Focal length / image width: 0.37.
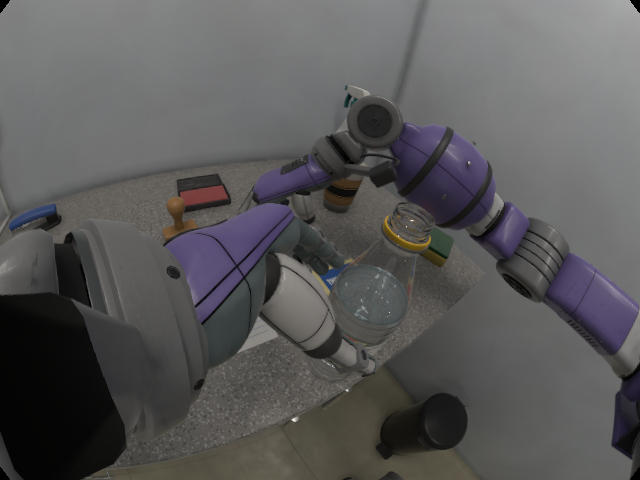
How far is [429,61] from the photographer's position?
0.600m

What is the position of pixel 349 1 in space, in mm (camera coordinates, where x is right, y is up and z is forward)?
(86, 696, 434)

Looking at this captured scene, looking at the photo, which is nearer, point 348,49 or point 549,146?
point 549,146

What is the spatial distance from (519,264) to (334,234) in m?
0.328

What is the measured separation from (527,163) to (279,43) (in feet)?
2.447

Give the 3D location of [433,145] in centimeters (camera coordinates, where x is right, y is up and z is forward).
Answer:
(12.1, 10.1, 21.9)

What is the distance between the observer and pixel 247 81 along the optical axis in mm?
493

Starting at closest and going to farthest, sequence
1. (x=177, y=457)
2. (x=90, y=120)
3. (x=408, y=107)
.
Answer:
(x=177, y=457) < (x=90, y=120) < (x=408, y=107)

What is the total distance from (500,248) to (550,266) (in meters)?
0.077

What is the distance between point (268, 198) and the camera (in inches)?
11.51

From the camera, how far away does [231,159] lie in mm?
619

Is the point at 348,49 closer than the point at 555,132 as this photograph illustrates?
No

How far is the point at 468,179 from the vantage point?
21.3 cm

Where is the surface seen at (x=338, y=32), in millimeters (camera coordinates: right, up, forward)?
(54, 605, 500)

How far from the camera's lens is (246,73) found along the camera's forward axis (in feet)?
1.565

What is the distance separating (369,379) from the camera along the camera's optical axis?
3.557 feet

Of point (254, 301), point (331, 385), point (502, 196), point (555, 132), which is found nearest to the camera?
point (254, 301)

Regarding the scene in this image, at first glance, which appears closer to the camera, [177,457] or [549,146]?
[177,457]

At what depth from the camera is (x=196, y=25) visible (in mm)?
325

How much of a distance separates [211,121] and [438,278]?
0.648m

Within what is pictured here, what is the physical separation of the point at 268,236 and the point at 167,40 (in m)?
0.591

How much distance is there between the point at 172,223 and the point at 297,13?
0.603 m

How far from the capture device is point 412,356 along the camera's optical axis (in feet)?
3.202
